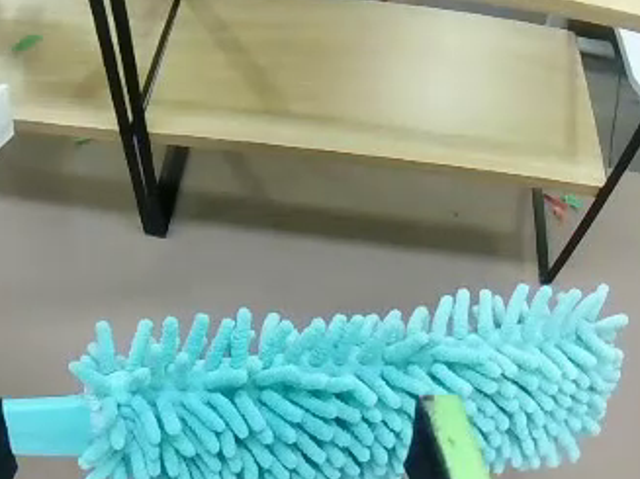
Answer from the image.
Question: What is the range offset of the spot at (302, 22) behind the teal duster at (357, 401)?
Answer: Approximately 325 mm.

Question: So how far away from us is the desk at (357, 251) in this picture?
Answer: It's 707 mm away.

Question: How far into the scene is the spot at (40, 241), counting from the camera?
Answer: 681 mm or so.

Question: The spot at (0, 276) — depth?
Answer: The depth is 657 mm.

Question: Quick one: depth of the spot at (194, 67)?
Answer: It's roughly 603 mm from the lens.

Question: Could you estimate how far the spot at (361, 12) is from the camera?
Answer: 657 mm, roughly.

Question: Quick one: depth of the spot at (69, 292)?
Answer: 656 mm or so.

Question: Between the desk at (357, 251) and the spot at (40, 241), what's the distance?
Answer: Approximately 323 mm.

